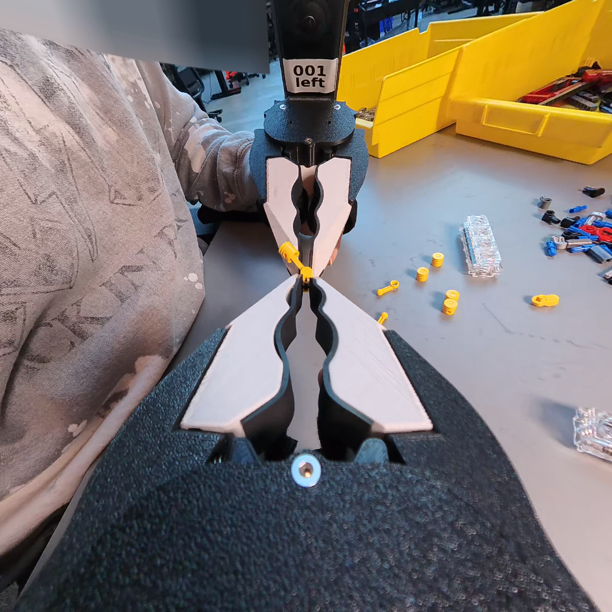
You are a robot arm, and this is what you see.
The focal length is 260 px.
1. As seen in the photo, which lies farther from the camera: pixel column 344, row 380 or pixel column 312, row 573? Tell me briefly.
That would be pixel column 344, row 380.
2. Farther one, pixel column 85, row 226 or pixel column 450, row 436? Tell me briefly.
My answer is pixel column 85, row 226.
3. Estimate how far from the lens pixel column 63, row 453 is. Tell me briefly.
Around 0.185m.
